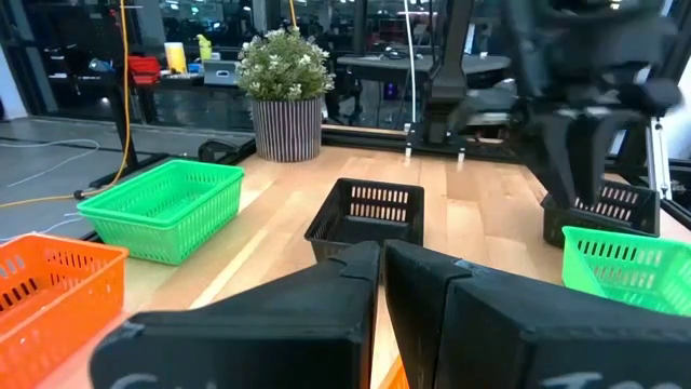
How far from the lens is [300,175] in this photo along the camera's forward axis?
2.009 feet

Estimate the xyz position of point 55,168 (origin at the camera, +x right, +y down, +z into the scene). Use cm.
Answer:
(-211.4, -21.6, 249.4)

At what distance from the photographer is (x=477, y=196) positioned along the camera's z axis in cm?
55.8

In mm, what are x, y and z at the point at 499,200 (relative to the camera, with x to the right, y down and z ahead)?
(235, 4, 544)

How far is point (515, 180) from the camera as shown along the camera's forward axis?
617 mm

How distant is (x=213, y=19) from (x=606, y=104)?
10.222 ft

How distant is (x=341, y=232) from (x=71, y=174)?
2734 millimetres

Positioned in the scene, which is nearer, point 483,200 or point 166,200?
point 166,200

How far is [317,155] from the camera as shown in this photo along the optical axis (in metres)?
0.705

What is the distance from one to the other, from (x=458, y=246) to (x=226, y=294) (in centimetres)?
27.0

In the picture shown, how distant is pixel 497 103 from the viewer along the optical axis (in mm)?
283

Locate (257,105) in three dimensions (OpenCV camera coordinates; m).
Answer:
(-0.165, -0.168, 0.633)

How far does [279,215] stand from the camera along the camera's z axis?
48.4cm

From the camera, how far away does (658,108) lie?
28.7 centimetres

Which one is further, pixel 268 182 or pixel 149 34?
pixel 149 34

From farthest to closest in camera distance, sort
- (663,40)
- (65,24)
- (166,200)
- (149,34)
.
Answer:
(149,34) > (65,24) > (166,200) > (663,40)

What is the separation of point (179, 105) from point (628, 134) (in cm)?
348.4

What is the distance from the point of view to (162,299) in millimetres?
334

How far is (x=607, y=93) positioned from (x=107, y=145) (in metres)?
3.477

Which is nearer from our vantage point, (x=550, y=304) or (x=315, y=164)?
(x=550, y=304)

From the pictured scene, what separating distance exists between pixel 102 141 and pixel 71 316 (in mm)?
3400

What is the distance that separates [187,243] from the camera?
388 mm

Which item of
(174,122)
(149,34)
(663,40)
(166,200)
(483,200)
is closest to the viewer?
(663,40)
